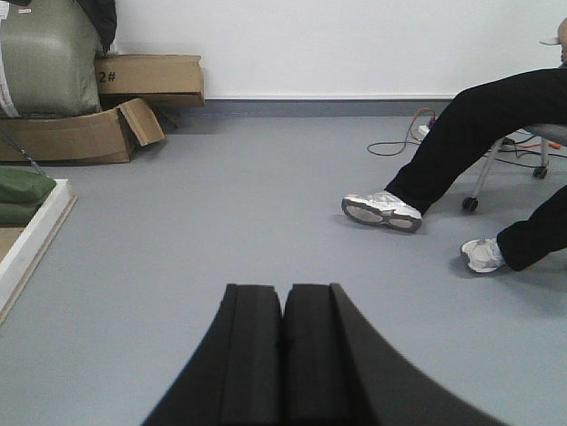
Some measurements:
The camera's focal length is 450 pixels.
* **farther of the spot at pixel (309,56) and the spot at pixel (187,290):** the spot at pixel (309,56)
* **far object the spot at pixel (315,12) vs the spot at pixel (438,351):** the spot at pixel (315,12)
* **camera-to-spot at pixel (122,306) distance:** 4 feet
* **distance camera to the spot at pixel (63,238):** 5 feet
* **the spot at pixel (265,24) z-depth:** 8 feet
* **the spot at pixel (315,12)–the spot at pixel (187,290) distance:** 5 feet
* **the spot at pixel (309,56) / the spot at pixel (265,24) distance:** 1 foot
